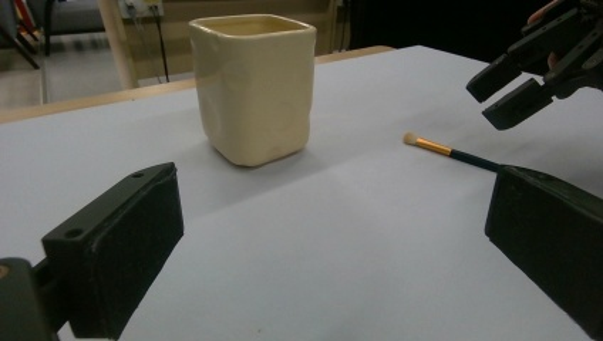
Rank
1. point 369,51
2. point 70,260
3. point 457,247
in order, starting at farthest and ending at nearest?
point 369,51, point 457,247, point 70,260

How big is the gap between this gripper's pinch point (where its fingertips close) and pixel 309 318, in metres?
0.09

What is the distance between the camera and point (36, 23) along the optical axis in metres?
2.98

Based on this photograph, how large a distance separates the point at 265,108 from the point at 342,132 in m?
0.12

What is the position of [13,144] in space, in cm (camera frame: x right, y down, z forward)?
(-27.9, -2.6, 29.7)

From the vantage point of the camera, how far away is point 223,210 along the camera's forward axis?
9.01 inches

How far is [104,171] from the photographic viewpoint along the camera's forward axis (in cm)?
26.5

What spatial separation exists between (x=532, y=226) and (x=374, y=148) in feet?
0.78

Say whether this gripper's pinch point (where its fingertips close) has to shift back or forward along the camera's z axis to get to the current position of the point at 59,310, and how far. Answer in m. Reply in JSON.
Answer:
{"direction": "back", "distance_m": 0.055}

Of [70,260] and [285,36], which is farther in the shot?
[285,36]

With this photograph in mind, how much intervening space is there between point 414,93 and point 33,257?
17.52 inches

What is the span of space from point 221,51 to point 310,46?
0.07 m

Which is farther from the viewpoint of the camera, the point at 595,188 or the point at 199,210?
the point at 595,188

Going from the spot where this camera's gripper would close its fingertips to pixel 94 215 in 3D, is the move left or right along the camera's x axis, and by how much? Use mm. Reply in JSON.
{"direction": "left", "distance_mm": 52}

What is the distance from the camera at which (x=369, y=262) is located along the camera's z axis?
0.642 feet

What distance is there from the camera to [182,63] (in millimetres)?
1556

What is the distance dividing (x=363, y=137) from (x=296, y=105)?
0.10 metres

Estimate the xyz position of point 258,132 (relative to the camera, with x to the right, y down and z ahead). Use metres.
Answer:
(-0.035, -0.030, 0.249)

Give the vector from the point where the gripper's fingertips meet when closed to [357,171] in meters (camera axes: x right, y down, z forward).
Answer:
(0.041, -0.001, 0.166)

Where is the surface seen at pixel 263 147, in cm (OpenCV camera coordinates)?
(-3.2, -2.0, 26.0)

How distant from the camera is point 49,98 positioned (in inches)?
84.01

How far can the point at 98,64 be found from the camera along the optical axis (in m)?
2.75

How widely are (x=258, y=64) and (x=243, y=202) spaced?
10.2cm

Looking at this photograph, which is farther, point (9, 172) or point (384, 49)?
point (384, 49)

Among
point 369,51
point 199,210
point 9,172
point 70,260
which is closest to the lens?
point 70,260

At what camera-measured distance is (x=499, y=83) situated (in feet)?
0.91

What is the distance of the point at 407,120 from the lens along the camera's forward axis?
36.9 cm
